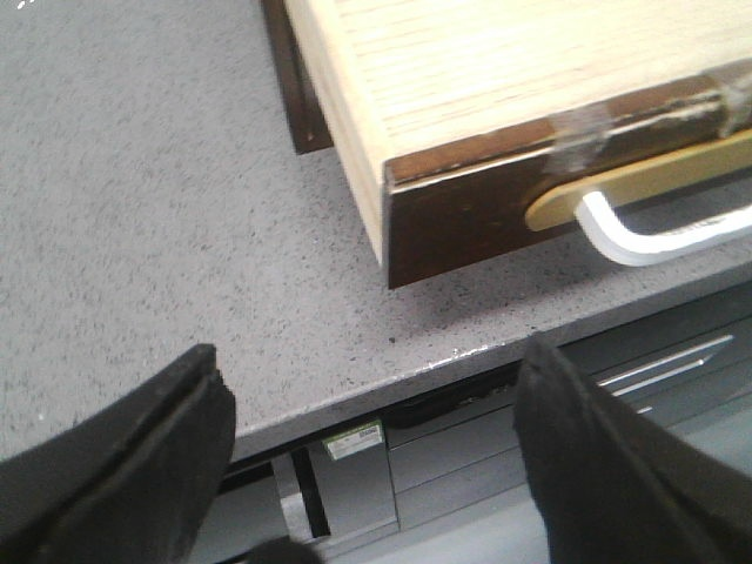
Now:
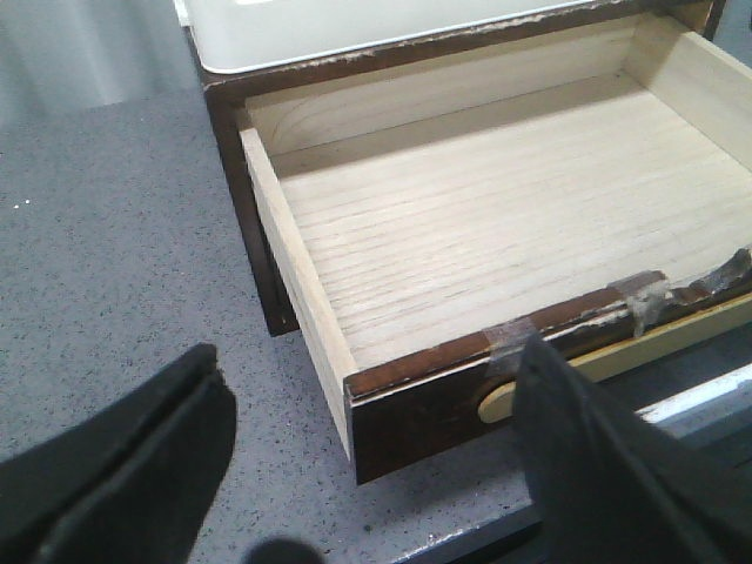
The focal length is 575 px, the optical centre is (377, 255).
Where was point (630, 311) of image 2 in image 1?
[721, 105]
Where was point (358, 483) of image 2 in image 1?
[390, 288]
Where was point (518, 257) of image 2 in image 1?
[582, 61]
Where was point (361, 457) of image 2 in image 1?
[395, 257]
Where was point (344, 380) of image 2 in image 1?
[385, 163]
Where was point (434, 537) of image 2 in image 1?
[458, 351]
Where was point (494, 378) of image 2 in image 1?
[550, 176]
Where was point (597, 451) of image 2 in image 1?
on the gripper
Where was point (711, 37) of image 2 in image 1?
out of view
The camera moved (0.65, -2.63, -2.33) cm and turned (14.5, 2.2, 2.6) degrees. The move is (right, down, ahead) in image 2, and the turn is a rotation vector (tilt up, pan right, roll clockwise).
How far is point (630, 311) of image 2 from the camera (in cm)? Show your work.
Same point in image 1: (721, 105)
Lens distortion: small
Without the rotation = (721, 105) rotated by (-14.5, -2.2, -2.6) degrees = (677, 241)
Disparity in y = 241 - 311 = -70 px
Pixels from centre = 241 - 255 = -14 px
Depth = (focal length * move down - pixels from centre * move ahead) / disparity = (575 * (-2.63) - (-14) * (-2.33)) / (-70) = (-1512.25 - 32.62) / (-70) = -1544.87 / (-70) = 22.1 cm
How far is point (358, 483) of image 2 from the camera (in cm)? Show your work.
Same point in image 1: (390, 288)
Lens distortion: small
Without the rotation = (390, 288) rotated by (-14.5, -2.2, -2.6) degrees = (373, 439)
Disparity in y = 439 - 483 = -44 px
Pixels from centre = 439 - 255 = 184 px
Depth = (focal length * move down - pixels from centre * move ahead) / disparity = (575 * (-2.63) - 184 * (-2.33)) / (-44) = (-1512.25 - (-428.72)) / (-44) = -1083.53 / (-44) = 24.6 cm
